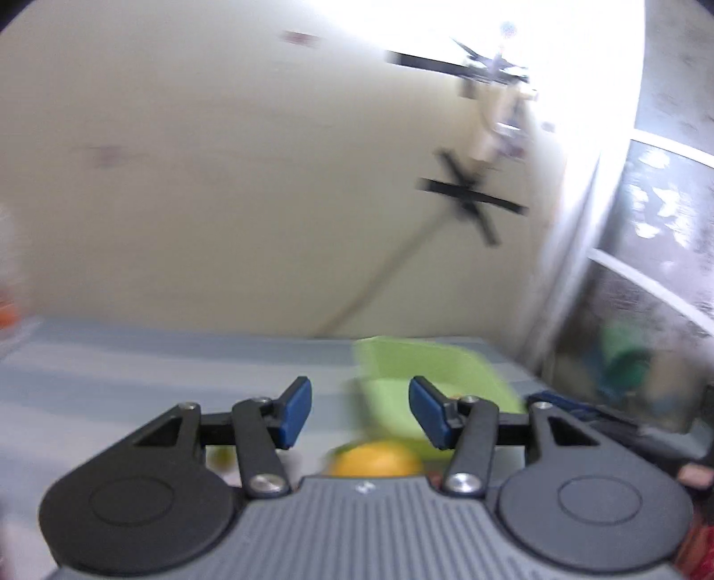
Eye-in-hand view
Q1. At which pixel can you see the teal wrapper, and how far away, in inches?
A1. This image doesn't seem to have a teal wrapper in it.

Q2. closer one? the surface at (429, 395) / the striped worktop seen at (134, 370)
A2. It's the surface at (429, 395).

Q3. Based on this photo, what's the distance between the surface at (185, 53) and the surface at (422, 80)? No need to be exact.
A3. 12 inches

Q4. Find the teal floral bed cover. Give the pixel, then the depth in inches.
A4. This photo doesn't show any teal floral bed cover.

